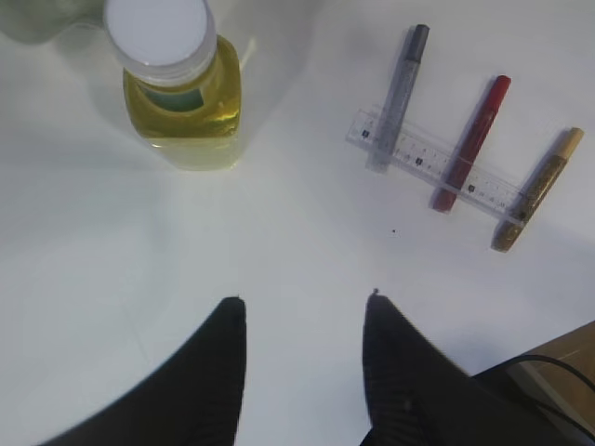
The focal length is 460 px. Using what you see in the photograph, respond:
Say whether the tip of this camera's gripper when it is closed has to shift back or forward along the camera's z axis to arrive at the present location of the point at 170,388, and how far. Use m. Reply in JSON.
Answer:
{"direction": "back", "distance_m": 0.044}

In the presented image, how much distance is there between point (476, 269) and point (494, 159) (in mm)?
98

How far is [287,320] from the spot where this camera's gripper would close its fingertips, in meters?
0.262

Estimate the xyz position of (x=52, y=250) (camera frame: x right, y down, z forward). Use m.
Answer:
(-0.188, 0.033, 0.354)

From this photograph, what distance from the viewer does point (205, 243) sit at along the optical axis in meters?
0.369

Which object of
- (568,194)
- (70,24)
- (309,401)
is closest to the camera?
(70,24)

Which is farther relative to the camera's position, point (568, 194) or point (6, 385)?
point (568, 194)

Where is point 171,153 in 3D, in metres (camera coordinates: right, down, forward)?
(-0.083, -0.036, 0.300)

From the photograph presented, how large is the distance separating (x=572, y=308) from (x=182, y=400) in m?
0.427

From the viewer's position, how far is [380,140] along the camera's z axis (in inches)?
15.00

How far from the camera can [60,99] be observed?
35.9 centimetres

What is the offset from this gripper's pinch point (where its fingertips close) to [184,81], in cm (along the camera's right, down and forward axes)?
(-4.7, -8.2, 6.2)

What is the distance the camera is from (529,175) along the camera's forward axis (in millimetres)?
406

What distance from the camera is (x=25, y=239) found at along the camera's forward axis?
1.156 feet

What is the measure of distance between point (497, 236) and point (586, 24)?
211 mm

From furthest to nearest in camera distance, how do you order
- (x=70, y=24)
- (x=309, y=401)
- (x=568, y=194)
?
(x=568, y=194) > (x=309, y=401) > (x=70, y=24)

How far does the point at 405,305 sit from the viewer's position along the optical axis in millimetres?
388

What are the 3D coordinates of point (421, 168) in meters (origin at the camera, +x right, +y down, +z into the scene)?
(0.106, -0.034, 0.393)

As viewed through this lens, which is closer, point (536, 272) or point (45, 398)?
point (45, 398)

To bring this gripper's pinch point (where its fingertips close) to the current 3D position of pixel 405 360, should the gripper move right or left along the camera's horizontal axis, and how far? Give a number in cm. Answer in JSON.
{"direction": "right", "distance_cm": 1.8}

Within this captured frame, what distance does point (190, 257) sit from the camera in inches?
14.44

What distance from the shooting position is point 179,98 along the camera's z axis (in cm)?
20.2

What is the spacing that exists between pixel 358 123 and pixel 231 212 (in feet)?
0.428

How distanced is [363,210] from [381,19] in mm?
165

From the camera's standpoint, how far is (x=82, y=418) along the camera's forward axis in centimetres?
35.3

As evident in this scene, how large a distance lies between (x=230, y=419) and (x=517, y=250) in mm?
366
